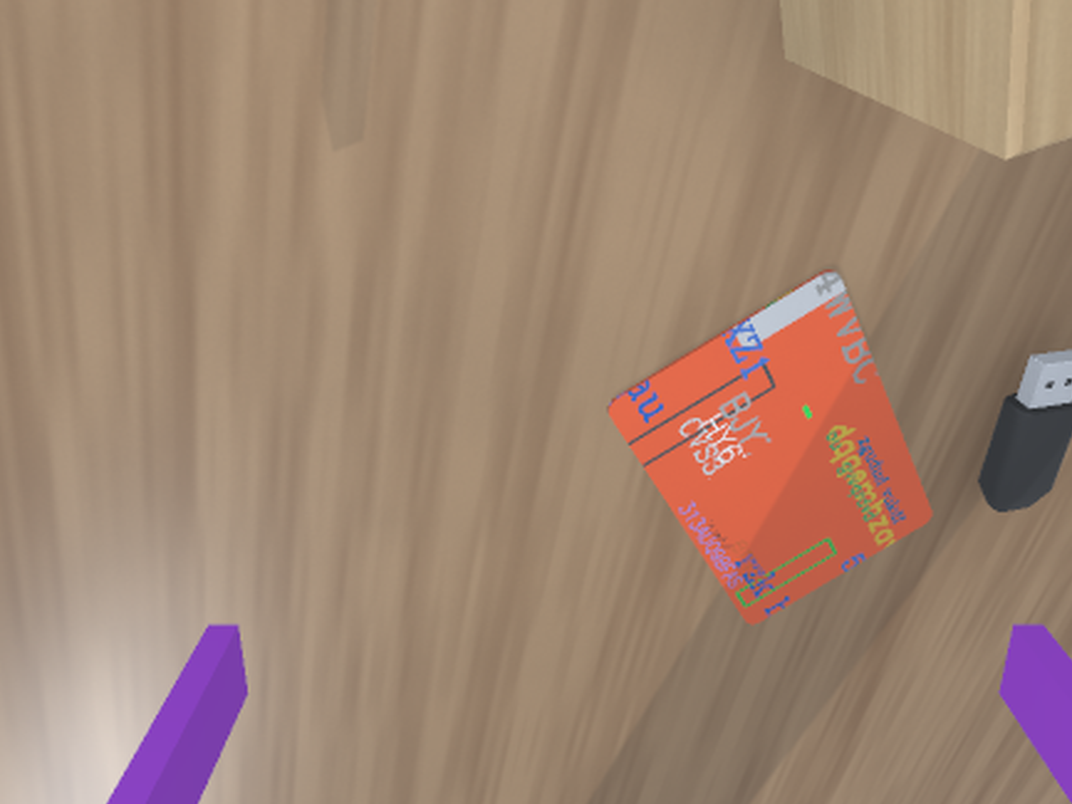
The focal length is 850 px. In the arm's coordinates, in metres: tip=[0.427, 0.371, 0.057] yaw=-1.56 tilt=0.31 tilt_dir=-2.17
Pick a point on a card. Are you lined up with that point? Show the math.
Card: pixel (778, 449)
Where the gripper would land: (533, 425)
Offset right in the image: about 0.055 m
Offset up in the image: about -0.017 m
Image right, in the arm's axes = (cos(yaw), sin(yaw)) = (cos(-1.56), sin(-1.56)) = (0.011, -1.000)
Image up, in the arm's axes = (-sin(yaw), cos(yaw)) = (1.000, 0.011)
Move = offset right * image right + offset up * image up = 0.055 * (0.011, -1.000) + (-0.017) * (1.000, 0.011) = (-0.016, -0.055) m
New position = tip + move = (0.427, 0.371) + (-0.016, -0.055) = (0.411, 0.316) m
Length of the move = sqrt((-0.016)^2 + (-0.055)^2) = 0.057 m
Lined up (within 0.02 m)? 0.057 >= 0.02, so no
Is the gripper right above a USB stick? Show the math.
USB stick: pixel (1033, 431)
Where the gripper would land: (533, 425)
Offset right in the image: about 0.115 m
Offset up in the image: about -0.016 m
Image right, in the arm's axes = (cos(yaw), sin(yaw)) = (cos(-1.56), sin(-1.56)) = (0.011, -1.000)
Image up, in the arm's axes = (-sin(yaw), cos(yaw)) = (1.000, 0.011)
Move = offset right * image right + offset up * image up = 0.115 * (0.011, -1.000) + (-0.016) * (1.000, 0.011) = (-0.015, -0.115) m
New position = tip + move = (0.427, 0.371) + (-0.015, -0.115) = (0.412, 0.256) m
Length of the move = sqrt((-0.015)^2 + (-0.115)^2) = 0.116 m
Lined up (within 0.02 m)? 0.116 >= 0.02, so no
